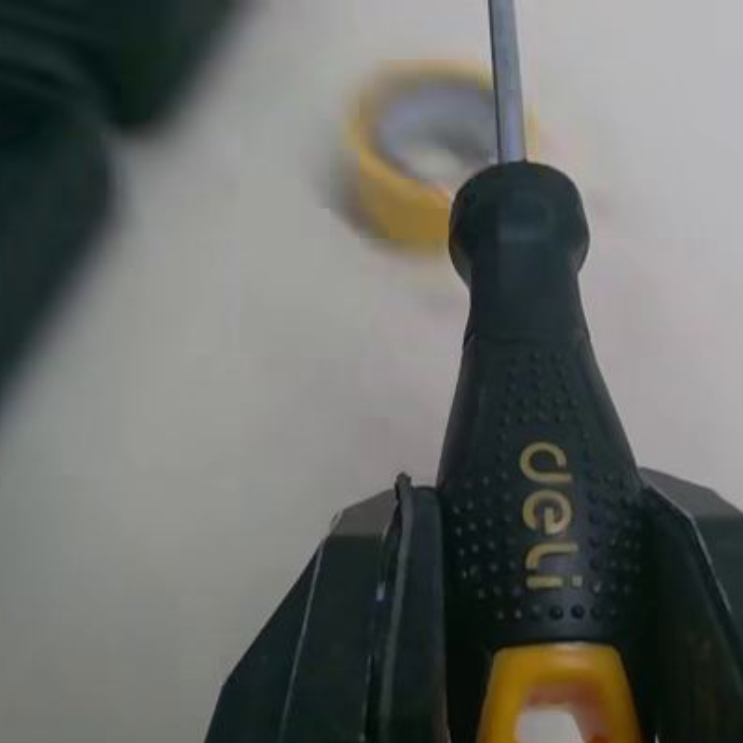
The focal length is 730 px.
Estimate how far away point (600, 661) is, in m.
0.07
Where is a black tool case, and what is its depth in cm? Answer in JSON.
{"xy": [4, 92], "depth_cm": 16.3}
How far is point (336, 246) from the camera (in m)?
0.18
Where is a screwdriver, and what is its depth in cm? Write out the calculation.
Position in the image: (539, 479)
Edges: (450, 419), (615, 412)
Apparent span = √((615 - 450)² + (419 - 412)²) = 165 px
Physical span ≈ 1.9 cm
Distance = focal length · physical span / apparent span = 730 · 1.9 / 165 = 8.4 cm
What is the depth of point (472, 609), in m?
0.07
